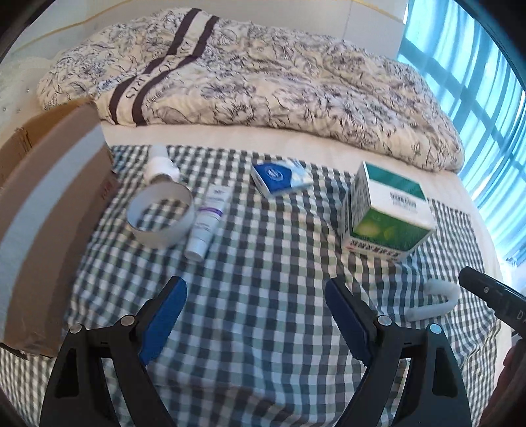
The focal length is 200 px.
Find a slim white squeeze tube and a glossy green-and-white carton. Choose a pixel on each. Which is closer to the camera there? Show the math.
Slim white squeeze tube: at (209, 223), depth ~ 21.5 cm
Glossy green-and-white carton: at (388, 213), depth ~ 15.7 cm
Compare the depths: 15.7 < 21.5
Closer to the camera: glossy green-and-white carton
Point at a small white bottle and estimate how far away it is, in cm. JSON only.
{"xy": [161, 166], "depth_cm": 23.2}
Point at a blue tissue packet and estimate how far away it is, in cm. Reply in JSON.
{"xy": [279, 177], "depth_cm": 25.6}
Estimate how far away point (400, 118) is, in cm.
35.0
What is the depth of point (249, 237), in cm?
22.3
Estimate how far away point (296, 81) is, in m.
0.385
